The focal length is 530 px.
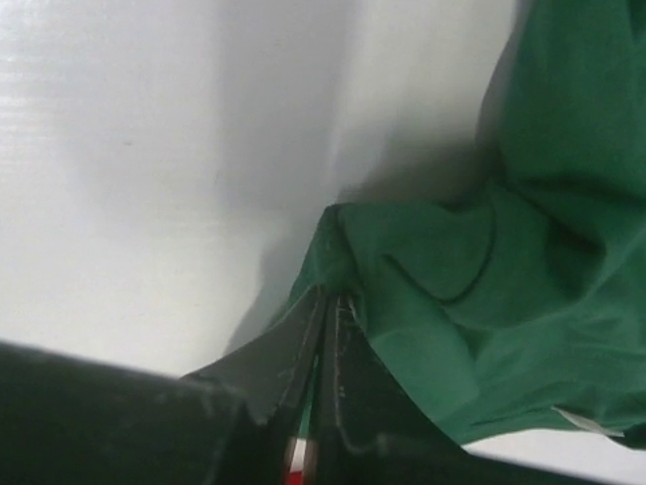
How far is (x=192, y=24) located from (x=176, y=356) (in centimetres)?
14.0

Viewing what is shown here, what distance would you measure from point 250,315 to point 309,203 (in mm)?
60

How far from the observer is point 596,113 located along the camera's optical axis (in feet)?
0.470

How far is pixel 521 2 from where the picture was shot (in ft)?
0.473

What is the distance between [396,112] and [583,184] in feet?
0.203

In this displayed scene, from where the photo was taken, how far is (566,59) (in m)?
0.138

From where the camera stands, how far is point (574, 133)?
0.148 m

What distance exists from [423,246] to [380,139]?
0.037m

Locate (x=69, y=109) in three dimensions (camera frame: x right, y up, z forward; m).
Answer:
(-0.061, 0.032, 0.116)

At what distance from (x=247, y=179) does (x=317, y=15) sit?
0.053m

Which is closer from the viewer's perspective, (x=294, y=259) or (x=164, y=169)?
(x=164, y=169)

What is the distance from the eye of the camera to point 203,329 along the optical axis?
0.201 meters

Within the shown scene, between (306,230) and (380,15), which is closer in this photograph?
(380,15)

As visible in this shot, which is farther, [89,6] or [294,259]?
[294,259]

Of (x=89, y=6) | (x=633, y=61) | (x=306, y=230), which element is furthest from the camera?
(x=306, y=230)

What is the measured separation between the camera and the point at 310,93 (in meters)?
0.140

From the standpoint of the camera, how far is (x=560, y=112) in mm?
146

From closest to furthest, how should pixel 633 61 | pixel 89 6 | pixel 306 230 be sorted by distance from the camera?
pixel 89 6 → pixel 633 61 → pixel 306 230

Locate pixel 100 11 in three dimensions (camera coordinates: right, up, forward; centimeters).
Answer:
(-4.8, 5.0, 10.4)

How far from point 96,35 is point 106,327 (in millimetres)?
107

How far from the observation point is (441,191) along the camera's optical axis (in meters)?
0.192

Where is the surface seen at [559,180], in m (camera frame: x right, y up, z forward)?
(0.074, 0.019, 0.158)

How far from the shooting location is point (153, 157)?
0.443 ft
